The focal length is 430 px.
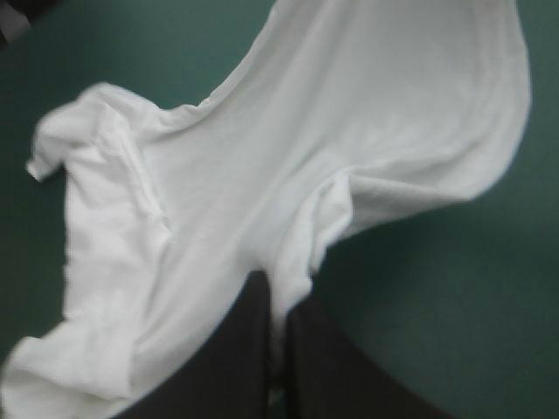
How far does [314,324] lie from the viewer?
0.087 meters

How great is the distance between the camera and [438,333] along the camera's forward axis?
0.278 m

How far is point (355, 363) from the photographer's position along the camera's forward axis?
7.4cm

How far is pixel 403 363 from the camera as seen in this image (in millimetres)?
278

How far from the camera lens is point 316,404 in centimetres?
6.1

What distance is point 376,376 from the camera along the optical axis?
0.070 m

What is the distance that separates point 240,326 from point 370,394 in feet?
0.101

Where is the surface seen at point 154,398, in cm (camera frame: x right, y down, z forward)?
(-1.8, 3.1, 6.4)

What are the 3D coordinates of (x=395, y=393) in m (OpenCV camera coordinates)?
(0.018, 0.030, 0.064)

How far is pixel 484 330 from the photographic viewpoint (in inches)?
10.61

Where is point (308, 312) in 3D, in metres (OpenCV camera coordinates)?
(0.007, 0.026, 0.092)

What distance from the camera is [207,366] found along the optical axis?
0.240ft

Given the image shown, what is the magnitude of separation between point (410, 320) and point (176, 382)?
248mm

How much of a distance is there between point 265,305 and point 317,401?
3.6 cm

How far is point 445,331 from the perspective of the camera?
277mm
